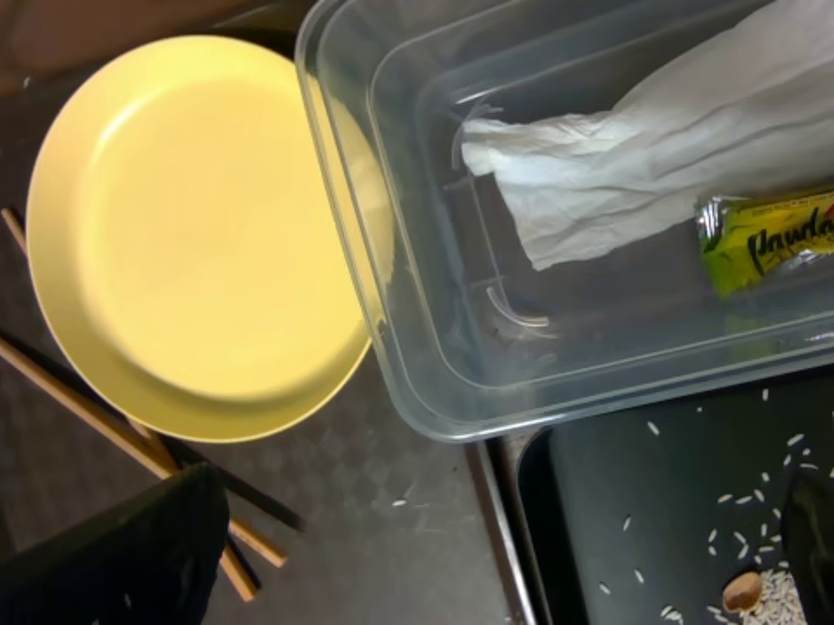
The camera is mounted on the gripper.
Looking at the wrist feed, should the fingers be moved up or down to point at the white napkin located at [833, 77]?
up
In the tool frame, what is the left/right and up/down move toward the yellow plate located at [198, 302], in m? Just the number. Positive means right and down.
-0.152, 0.043
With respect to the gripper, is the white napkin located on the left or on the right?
right
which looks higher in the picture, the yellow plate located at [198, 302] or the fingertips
The yellow plate located at [198, 302].
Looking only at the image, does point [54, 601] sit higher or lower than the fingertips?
Lower.
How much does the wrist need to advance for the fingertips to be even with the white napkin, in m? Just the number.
0.158
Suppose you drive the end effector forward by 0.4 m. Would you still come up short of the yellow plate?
No.
